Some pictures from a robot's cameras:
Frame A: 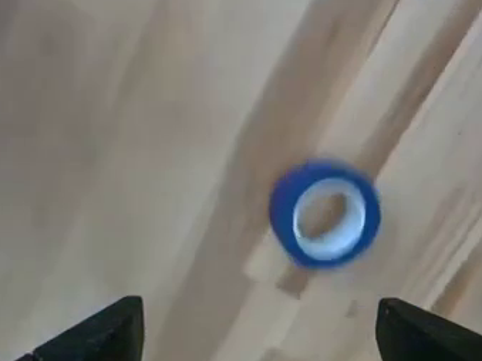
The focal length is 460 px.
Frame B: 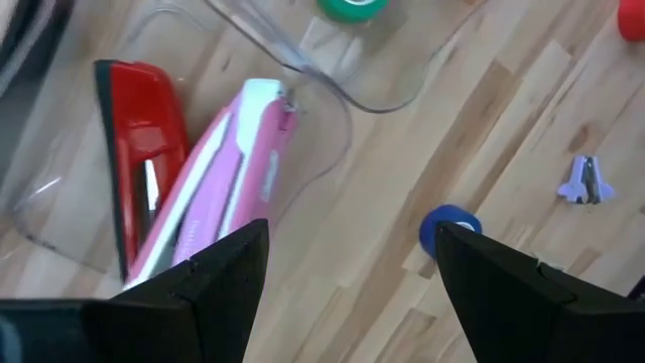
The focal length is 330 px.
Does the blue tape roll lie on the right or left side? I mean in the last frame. Right.
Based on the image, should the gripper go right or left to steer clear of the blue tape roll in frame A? Left.
